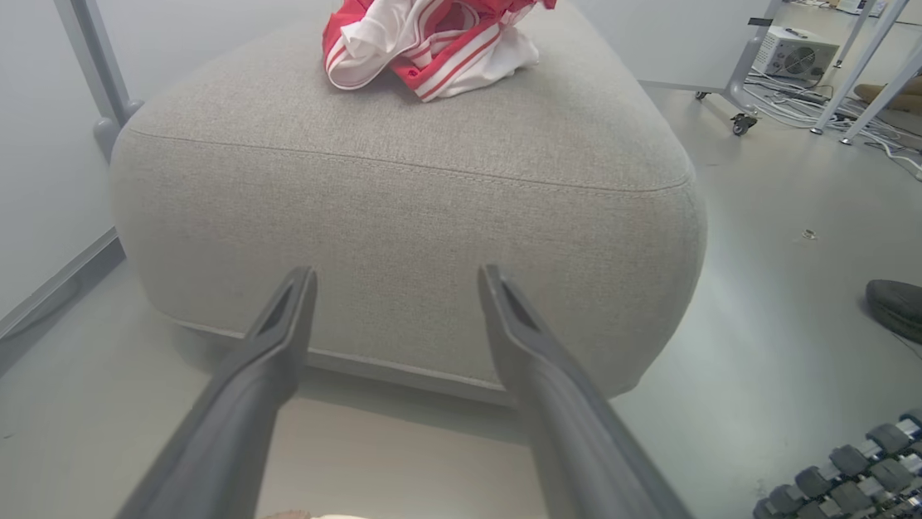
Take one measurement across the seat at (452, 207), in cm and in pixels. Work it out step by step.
Real span ≈ 52.6 cm
Endpoints: (118, 233), (699, 189)
Span in the image = √((699 - 118)² + (233 - 189)²) = 583 px
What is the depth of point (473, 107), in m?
0.338
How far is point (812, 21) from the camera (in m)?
1.844
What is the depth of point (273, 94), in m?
0.361
